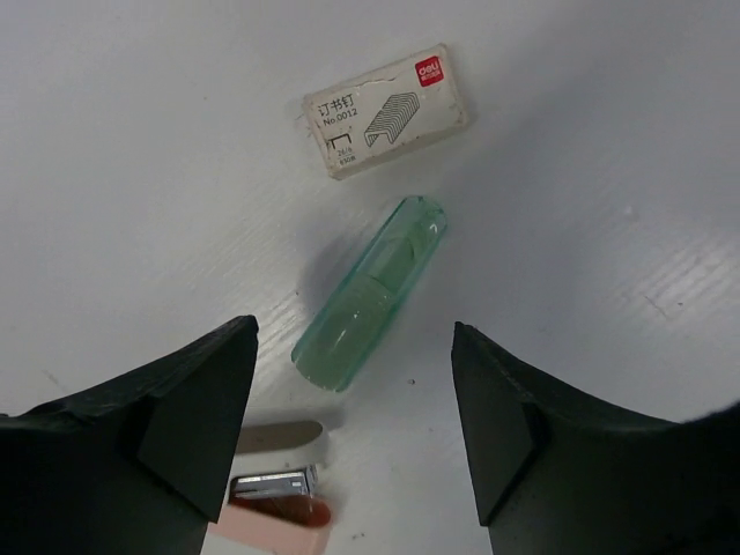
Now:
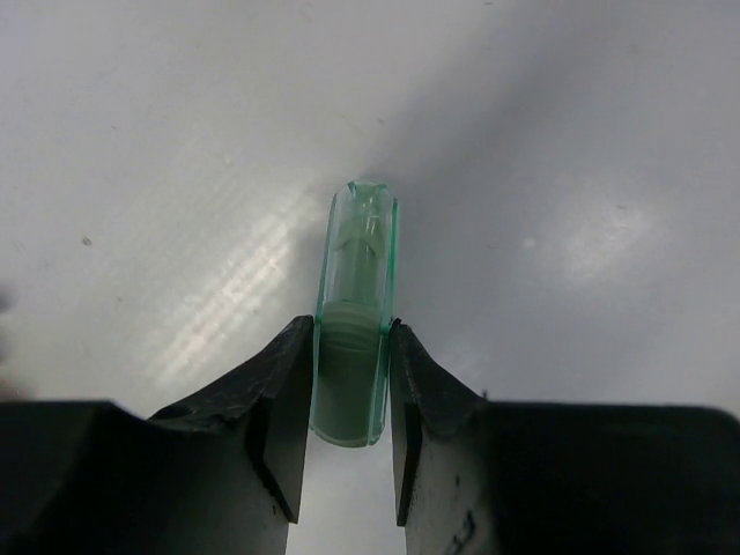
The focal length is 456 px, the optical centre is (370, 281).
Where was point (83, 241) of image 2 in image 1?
[410, 382]
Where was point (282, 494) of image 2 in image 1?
on the gripper
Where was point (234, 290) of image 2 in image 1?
hidden
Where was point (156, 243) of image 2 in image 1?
hidden
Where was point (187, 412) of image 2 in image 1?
on the gripper
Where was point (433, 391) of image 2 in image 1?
on the gripper
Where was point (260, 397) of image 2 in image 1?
on the gripper
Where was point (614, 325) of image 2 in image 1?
out of view
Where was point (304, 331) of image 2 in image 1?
on the gripper
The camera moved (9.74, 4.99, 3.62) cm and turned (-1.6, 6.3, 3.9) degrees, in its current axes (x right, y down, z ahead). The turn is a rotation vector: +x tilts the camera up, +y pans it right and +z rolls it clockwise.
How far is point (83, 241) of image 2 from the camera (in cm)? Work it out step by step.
Match in image 1: (410, 382)
Lens distortion: small
Corrected for the turn = (410, 382) rotated by (1.6, -6.3, -3.9) degrees = (366, 367)
Disparity in x = 366 - 83 = 283 px
Pixels from centre = 366 - 370 = -4 px
Depth = (focal length · move right - pixels from centre · move ahead) / disparity = (456 · 9.74 - (-4) · 3.62) / 283 = (4441.44 - (-14.48)) / 283 = 4455.92 / 283 = 15.7 cm
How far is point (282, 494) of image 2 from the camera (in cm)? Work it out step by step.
Match in image 1: it moves with the camera, so can't triangulate
Estimated depth ≈ 9.0 cm
